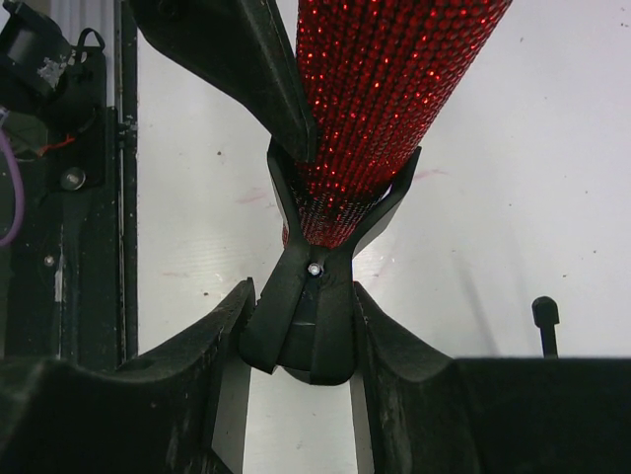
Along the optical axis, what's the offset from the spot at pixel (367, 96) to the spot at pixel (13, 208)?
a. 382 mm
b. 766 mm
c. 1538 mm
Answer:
a
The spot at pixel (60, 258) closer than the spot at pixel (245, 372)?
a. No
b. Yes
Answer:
a
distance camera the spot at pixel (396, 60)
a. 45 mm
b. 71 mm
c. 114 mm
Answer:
b
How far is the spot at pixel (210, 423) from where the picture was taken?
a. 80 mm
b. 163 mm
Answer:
a
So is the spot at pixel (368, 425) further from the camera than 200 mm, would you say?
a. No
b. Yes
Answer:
a
